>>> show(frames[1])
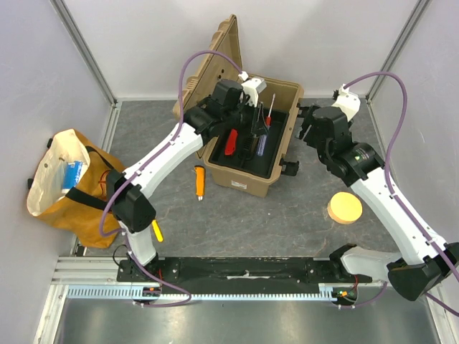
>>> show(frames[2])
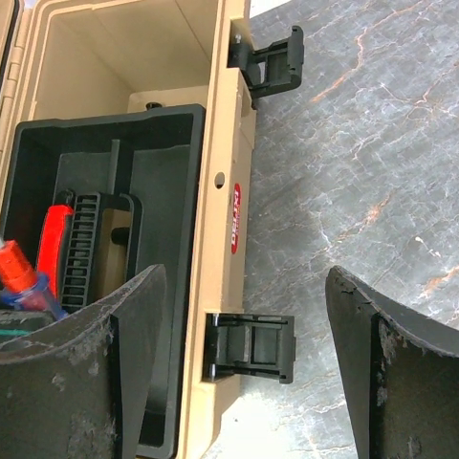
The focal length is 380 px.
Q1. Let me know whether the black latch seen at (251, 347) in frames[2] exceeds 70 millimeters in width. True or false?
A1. False

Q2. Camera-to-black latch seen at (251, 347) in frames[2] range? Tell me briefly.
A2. The depth is 310 millimeters.

